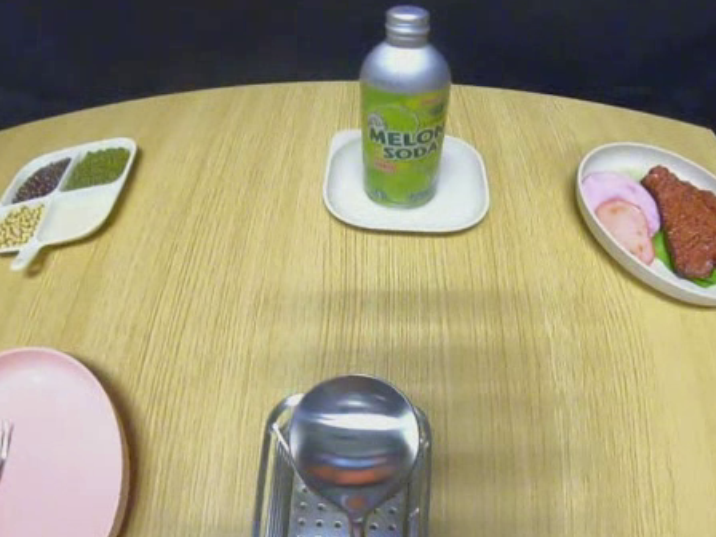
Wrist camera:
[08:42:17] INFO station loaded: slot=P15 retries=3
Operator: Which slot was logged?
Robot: The logged slot is P15.
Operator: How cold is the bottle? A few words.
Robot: Can't tell from a photo.
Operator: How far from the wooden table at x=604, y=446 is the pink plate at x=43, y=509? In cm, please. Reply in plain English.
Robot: Around 38.3 centimetres, point to point.
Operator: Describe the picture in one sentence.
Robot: A wooden table holds a green melon soda bottle on a white plate, a metal ladle over a perforated metal tray, a pink plate, a divided dish of beans or seeds, and a bowl of meat with pink slices and greens.
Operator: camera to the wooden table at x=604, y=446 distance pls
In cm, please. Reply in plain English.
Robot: Somewhere near 29.1 centimetres.
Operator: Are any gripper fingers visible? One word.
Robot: No
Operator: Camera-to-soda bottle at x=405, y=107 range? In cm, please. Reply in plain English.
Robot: Looks like 33.4 centimetres.
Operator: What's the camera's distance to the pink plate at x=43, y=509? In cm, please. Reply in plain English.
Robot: The pink plate at x=43, y=509 sits about 27.4 centimetres away.
